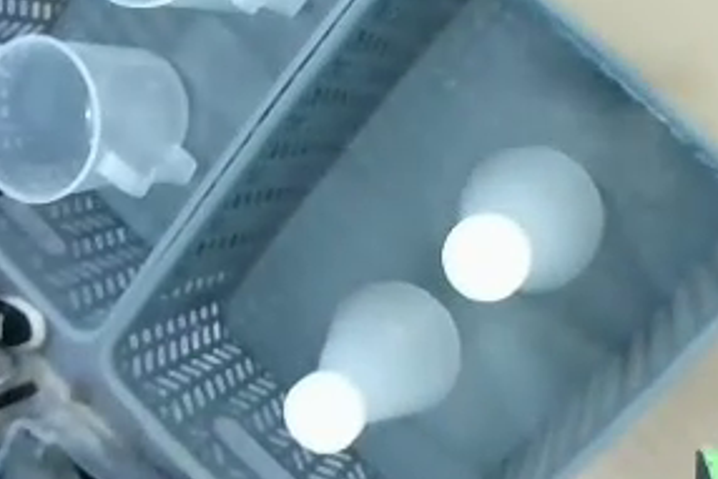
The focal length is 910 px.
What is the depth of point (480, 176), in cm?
50.5
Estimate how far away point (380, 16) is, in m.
0.433
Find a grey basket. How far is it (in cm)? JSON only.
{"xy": [448, 66], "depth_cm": 52.8}
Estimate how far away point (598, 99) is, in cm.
50.2
